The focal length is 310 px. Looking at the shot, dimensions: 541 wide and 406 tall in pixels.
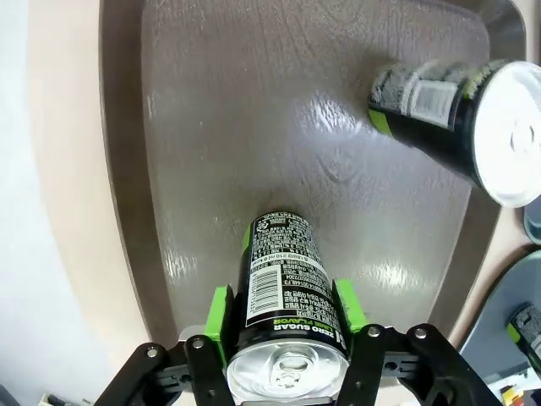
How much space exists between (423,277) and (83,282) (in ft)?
1.040

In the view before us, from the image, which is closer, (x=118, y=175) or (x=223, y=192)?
(x=118, y=175)

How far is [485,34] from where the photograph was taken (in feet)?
0.526

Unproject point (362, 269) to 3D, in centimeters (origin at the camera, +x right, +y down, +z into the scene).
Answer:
(7.5, 5.1, 24.0)

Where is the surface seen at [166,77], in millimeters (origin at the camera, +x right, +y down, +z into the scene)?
(-66, -83, 176)

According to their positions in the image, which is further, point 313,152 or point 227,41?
point 313,152

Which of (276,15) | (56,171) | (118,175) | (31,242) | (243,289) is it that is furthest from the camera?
(31,242)

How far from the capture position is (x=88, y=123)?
18.9 centimetres

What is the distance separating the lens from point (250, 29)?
165 mm

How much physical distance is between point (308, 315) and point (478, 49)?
21.6 centimetres

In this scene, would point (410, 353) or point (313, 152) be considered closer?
point (410, 353)

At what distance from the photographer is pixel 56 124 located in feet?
0.616

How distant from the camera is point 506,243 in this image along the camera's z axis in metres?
0.240

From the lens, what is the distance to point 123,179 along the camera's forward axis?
0.188 m

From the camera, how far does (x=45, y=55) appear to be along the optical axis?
164 mm

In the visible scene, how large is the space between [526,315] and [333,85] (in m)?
0.356

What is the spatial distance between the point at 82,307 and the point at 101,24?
0.871 feet

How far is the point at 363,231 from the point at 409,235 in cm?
4.1

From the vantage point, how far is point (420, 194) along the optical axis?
21.2 centimetres

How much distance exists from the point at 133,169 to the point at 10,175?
14.3 cm

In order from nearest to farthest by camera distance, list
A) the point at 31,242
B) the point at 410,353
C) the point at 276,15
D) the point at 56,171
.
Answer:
1. the point at 410,353
2. the point at 276,15
3. the point at 56,171
4. the point at 31,242

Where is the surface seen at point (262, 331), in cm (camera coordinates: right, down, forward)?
(-0.3, 4.4, 10.3)

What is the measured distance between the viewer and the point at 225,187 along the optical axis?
20.8 centimetres
